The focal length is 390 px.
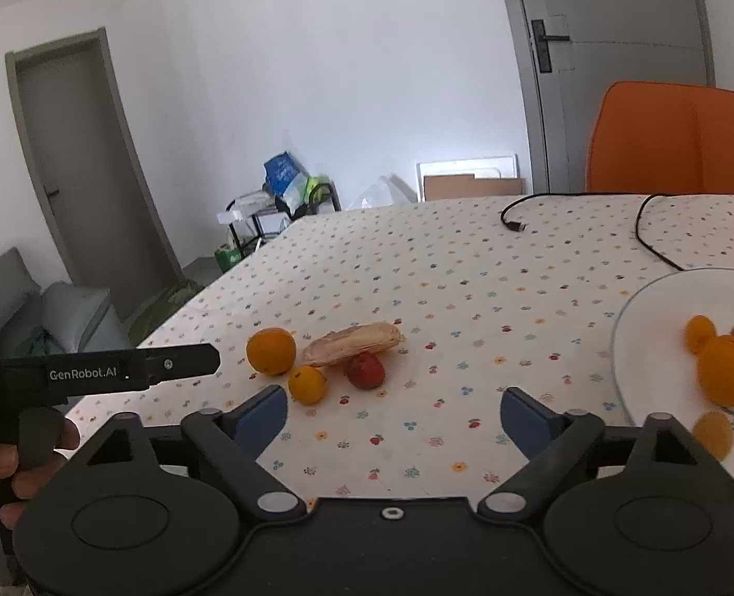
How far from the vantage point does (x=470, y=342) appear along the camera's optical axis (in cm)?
26.7

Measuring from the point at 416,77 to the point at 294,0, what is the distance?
766 mm

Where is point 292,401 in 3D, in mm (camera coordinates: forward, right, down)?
(261, -52, 72)

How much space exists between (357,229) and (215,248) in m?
2.329

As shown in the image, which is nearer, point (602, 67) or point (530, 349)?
point (530, 349)

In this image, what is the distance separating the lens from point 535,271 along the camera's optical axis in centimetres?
32.3

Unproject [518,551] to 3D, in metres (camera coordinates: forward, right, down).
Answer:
(0.044, 0.021, 0.036)

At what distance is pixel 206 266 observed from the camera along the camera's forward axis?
2.603 meters

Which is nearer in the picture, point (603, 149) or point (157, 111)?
point (603, 149)

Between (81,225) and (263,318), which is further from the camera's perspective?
(81,225)

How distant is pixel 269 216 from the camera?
2.187 metres

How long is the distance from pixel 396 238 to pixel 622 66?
1428mm

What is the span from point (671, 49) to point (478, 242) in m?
1.522

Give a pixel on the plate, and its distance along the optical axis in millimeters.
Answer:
[652,329], 189 millimeters

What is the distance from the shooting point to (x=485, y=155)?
1579 millimetres

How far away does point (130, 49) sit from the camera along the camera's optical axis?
1.928 m

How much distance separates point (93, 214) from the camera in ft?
6.716

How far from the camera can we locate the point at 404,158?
1.742 metres
